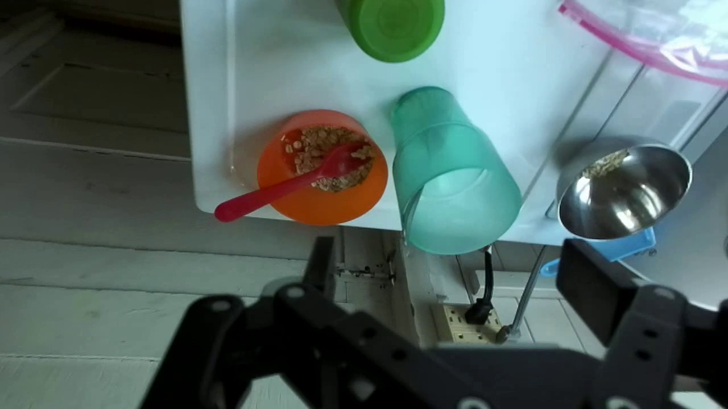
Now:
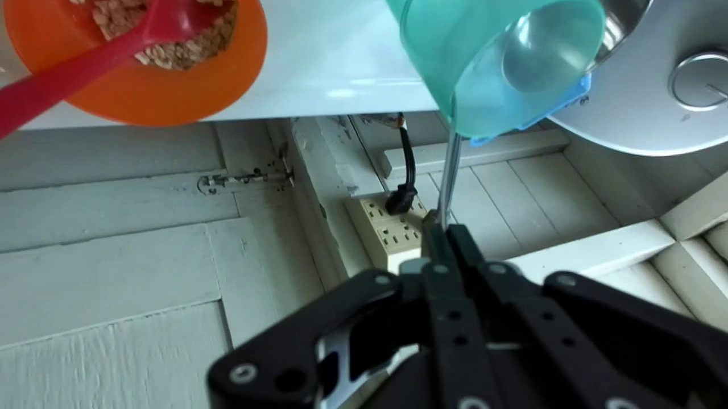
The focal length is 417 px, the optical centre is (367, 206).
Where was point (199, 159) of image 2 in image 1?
hidden
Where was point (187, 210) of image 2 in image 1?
hidden
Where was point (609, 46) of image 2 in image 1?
[653, 215]
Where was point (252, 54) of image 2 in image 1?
[377, 188]
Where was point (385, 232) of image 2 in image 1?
[461, 336]
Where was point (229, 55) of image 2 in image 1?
[363, 187]
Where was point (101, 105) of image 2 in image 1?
[286, 207]
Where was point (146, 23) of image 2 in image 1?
[322, 167]
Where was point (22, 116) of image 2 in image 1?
[246, 209]
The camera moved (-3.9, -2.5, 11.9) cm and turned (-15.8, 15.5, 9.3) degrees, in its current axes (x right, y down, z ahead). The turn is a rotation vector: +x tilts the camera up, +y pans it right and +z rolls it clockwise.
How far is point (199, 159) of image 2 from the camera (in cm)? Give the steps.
Same point in image 1: hidden, so can't triangulate
Depth ≈ 56.7 cm
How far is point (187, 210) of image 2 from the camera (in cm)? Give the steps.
Same point in image 1: hidden, so can't triangulate
Depth ≈ 51.6 cm
